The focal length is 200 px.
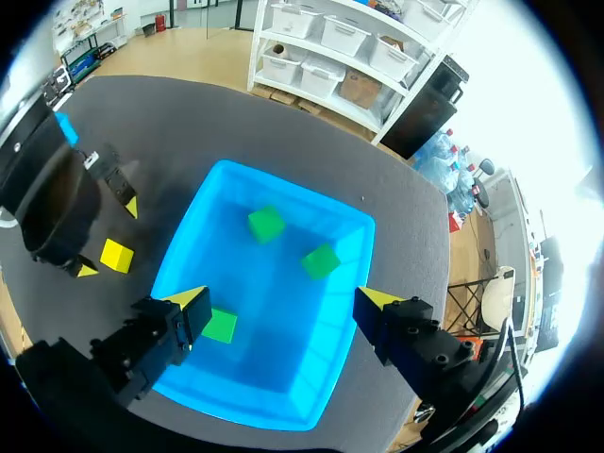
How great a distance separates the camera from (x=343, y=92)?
1251 millimetres

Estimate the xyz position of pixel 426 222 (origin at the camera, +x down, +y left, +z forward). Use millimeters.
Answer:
(3, -249, 304)

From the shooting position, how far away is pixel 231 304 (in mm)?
196

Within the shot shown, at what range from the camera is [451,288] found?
1.081 meters

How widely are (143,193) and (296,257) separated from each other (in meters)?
0.224

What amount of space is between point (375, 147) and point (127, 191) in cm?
39.5

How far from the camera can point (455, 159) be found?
96.4cm

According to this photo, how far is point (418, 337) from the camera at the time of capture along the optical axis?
5.3 cm

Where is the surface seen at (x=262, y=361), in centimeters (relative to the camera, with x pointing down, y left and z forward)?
(15.6, 3.0, 17.9)

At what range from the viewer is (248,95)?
322 millimetres

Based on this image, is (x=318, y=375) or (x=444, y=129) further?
(x=444, y=129)

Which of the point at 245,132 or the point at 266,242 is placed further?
the point at 245,132

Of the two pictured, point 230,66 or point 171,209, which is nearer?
point 171,209

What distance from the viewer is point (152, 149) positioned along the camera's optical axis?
246 millimetres

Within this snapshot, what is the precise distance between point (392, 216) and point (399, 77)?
46.40 inches

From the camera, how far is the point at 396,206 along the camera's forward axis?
29.8 centimetres

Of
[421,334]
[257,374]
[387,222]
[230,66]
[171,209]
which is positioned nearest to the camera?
[421,334]

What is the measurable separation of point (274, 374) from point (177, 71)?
2.331 m

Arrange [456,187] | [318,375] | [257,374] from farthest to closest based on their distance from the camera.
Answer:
1. [456,187]
2. [257,374]
3. [318,375]

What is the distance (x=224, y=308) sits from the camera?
193 mm

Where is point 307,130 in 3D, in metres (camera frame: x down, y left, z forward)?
(-0.152, -0.029, 0.314)

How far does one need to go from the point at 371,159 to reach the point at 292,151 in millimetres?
145

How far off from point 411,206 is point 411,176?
0.071m
